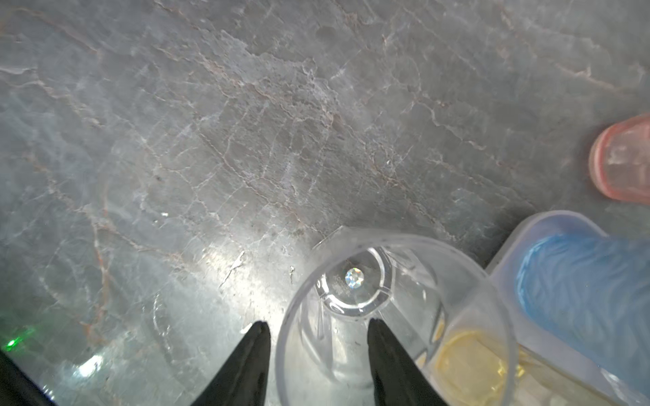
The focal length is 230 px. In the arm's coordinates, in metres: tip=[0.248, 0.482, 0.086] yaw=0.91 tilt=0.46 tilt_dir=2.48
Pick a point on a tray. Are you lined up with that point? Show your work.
Tray: pixel (510, 253)
Spot straight below the gripper: (315, 276)
Error right in the image ≈ 0.133 m
Error up in the image ≈ 0.016 m
Image right, in the arm's axes = (cos(yaw), sin(yaw)) = (cos(0.91), sin(0.91)) = (0.614, 0.790)
Image up, in the arm's axes = (-sin(yaw), cos(yaw)) = (-0.790, 0.614)
Move = error right × image right + error up × image up = 0.133 × (0.614, 0.790) + 0.016 × (-0.790, 0.614) = (0.069, 0.115) m
Target = tip + move = (0.248, 0.482) + (0.069, 0.115) = (0.317, 0.597) m
Length of the move = √(0.069² + 0.115²) = 0.134 m
Lined up (within 0.02 m)? 0.134 ≥ 0.02, so no
